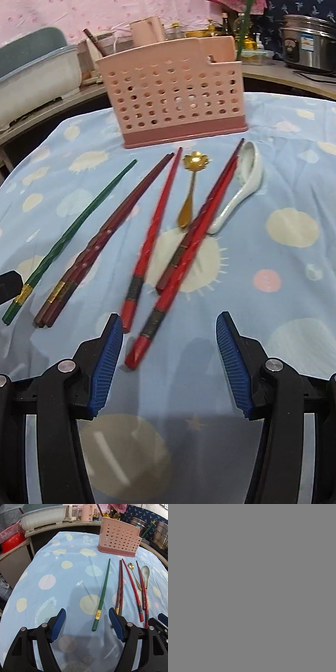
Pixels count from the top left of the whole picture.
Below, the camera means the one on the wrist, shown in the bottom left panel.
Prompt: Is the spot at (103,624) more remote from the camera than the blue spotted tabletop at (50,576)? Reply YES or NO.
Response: NO

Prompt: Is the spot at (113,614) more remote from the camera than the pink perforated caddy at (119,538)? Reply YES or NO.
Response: NO

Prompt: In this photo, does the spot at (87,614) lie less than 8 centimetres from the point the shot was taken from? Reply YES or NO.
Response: NO

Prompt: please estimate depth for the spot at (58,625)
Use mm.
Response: Approx. 87 millimetres

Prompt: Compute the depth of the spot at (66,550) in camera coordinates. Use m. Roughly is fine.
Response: Approx. 0.27 metres

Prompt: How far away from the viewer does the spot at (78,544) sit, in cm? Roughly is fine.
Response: Approx. 32 centimetres

